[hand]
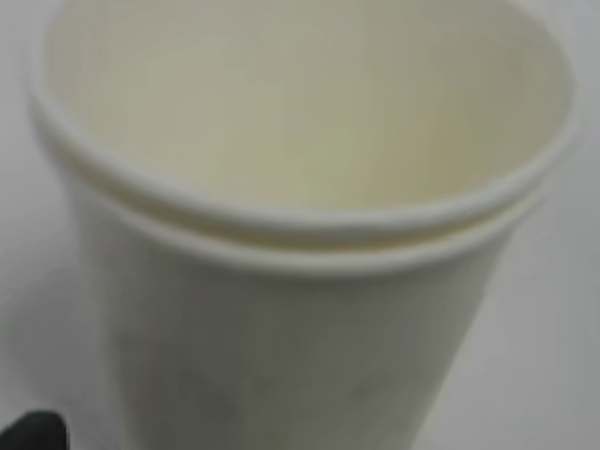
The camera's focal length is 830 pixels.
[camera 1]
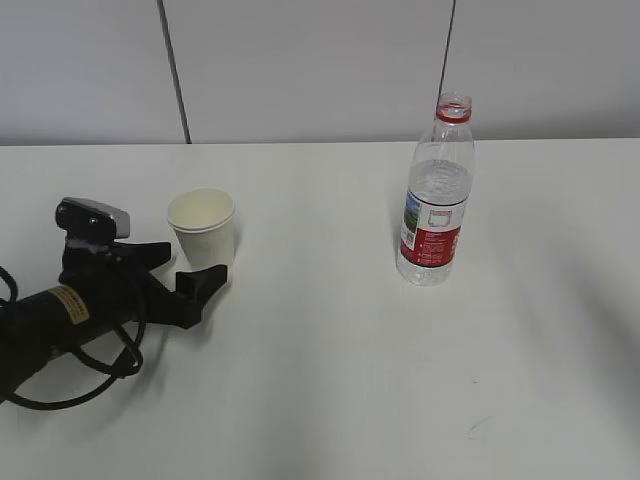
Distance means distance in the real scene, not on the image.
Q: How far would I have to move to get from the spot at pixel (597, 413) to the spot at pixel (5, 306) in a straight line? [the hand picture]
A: 12.7 cm
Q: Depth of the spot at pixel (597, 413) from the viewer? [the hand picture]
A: 17.3 cm
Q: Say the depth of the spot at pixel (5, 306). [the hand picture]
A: 18.1 cm
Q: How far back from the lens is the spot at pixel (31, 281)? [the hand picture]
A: 18.8 cm
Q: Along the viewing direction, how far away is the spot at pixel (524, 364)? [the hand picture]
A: 18.2 cm
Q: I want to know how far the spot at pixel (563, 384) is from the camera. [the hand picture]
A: 17.9 cm
